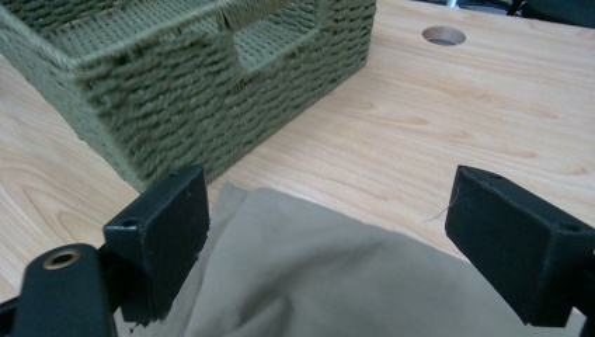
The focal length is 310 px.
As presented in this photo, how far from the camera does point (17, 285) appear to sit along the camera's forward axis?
19.2 centimetres

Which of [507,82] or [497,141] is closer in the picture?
[497,141]

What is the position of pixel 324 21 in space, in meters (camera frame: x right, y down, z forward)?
(0.022, -0.117, 0.243)

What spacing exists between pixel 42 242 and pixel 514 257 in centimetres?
26.9

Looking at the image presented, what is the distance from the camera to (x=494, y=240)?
3.01 inches

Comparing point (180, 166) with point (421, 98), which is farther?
point (421, 98)

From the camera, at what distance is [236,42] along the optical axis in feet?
1.22

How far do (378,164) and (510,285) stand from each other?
172 mm

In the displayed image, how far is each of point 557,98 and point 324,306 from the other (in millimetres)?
293

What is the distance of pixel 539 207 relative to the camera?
6.9 cm

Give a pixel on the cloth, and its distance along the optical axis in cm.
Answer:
(316,280), 15.9 cm

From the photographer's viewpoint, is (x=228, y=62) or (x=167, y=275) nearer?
(x=167, y=275)

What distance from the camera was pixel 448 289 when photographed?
157mm

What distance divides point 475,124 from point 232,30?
0.22m

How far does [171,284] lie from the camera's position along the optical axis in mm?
73

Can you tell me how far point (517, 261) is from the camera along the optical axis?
0.229ft

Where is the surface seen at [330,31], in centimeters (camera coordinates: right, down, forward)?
(2.8, -11.4, 25.5)

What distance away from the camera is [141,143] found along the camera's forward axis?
176 millimetres
